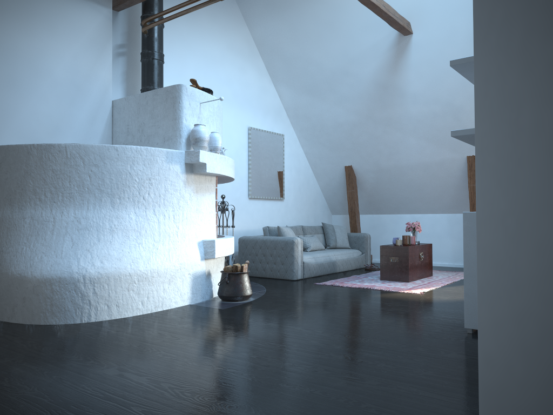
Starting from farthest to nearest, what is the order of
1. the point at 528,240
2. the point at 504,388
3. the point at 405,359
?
1. the point at 405,359
2. the point at 504,388
3. the point at 528,240

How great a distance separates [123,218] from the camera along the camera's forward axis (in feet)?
14.9

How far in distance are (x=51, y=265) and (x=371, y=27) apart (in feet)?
17.8

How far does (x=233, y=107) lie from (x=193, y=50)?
3.62 ft

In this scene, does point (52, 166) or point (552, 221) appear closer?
point (552, 221)

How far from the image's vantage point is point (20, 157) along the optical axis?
4.51m

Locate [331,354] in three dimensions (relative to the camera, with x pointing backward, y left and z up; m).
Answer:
(-3.08, -0.36, -0.95)

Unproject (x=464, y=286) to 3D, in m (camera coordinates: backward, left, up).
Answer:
(-3.65, -1.44, -0.60)

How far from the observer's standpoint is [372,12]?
688 cm

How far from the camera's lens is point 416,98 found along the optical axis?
7.44 m

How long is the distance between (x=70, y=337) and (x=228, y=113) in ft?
15.8

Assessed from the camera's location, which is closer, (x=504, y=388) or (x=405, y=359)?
(x=504, y=388)

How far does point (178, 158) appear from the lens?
16.3ft

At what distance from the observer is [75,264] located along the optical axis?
13.5 feet

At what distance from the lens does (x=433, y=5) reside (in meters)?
6.43

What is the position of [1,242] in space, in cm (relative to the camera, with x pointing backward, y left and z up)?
(-439, 252, -32)

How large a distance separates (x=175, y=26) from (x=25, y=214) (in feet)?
11.9

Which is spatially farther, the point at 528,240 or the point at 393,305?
the point at 393,305

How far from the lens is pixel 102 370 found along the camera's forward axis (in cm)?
278

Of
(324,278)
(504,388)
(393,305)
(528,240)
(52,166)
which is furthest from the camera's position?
(324,278)

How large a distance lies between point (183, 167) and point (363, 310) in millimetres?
2323

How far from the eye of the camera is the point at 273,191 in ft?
27.7

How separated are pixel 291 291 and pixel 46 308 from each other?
276cm
